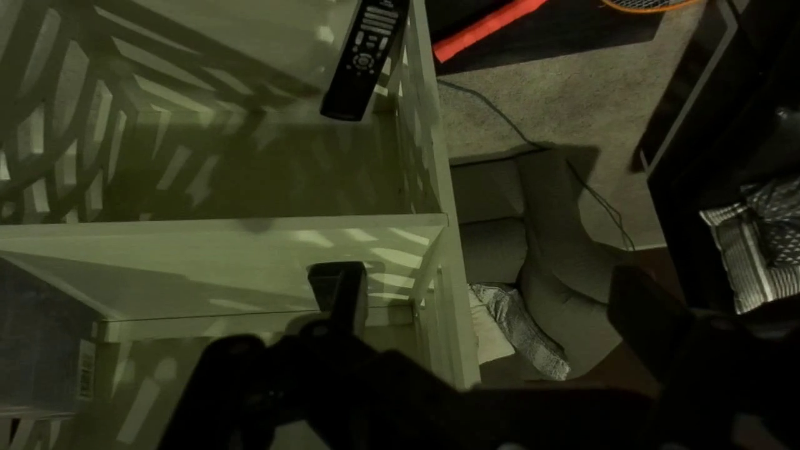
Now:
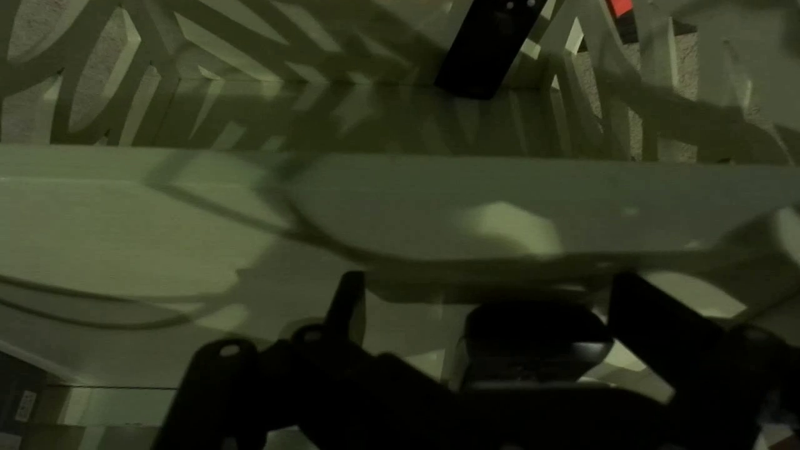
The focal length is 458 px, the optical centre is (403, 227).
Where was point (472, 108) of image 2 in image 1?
[348, 128]
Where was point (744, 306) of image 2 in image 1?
[418, 256]
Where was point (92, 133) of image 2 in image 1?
[94, 170]
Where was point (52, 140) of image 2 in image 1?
[76, 179]
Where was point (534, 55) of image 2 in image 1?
[384, 93]
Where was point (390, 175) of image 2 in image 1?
[262, 225]
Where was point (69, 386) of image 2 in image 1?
[107, 321]
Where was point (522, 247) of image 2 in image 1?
[316, 243]
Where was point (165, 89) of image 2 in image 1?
[129, 122]
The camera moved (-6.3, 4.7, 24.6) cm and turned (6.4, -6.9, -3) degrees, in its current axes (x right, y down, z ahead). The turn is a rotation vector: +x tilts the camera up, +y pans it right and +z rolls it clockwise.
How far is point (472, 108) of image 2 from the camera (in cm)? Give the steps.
Match in image 1: (348, 128)
Lens distortion: small
Without the rotation = (348, 128) rotated by (-6.4, 6.9, 3) degrees = (408, 180)
Parallax in y = 180 − 108 = 72 px
Pixels from centre = 180 − 227 = -47 px
Depth = (focal length × move down − pixels from centre × move ahead) ÷ parallax = (458 × 4.7 − (-47) × 24.6) ÷ 72 = (2152.6 − (-1156.2)) ÷ 72 = 3308.8 ÷ 72 = 46.0 cm
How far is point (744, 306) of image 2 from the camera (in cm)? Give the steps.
Match in image 1: (418, 256)
Lens distortion: small
Without the rotation = (418, 256) rotated by (-6.4, 6.9, 3) degrees = (471, 311)
Parallax in x = 471 − 744 = -273 px
Pixels from centre = 471 − 403 = 68 px
Depth = (focal length × move right − pixels from centre × move ahead) ÷ parallax = (458 × (-6.3) − 68 × 24.6) ÷ (-273) = (-2885.4 − 1672.8) ÷ (-273) = -4558.2 ÷ (-273) = 16.7 cm
